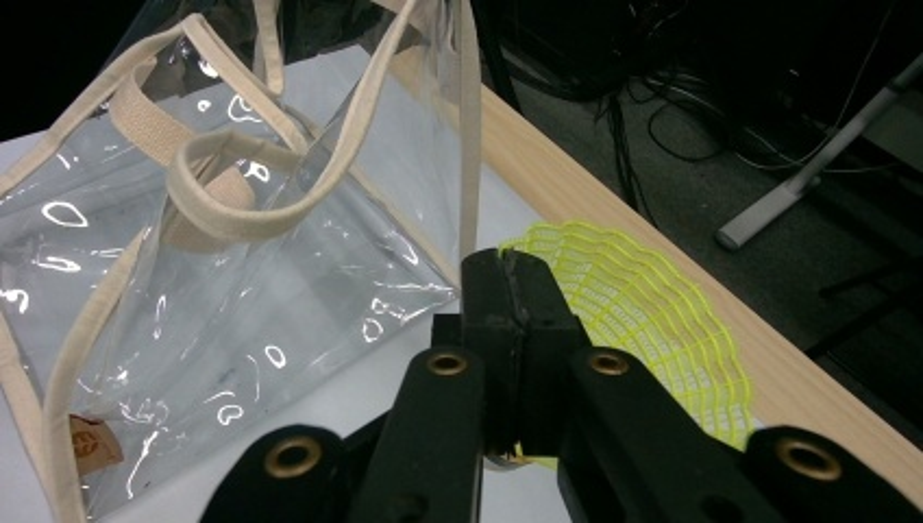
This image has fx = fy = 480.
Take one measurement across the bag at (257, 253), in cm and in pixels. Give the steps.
Real size ~ 22.1 cm
Edges: (129, 44), (330, 371)
Size in the image = sqrt((330 - 129)**2 + (371 - 44)**2) = 384 px
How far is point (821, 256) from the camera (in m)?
1.301
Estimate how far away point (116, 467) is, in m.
0.244
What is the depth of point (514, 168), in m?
0.444
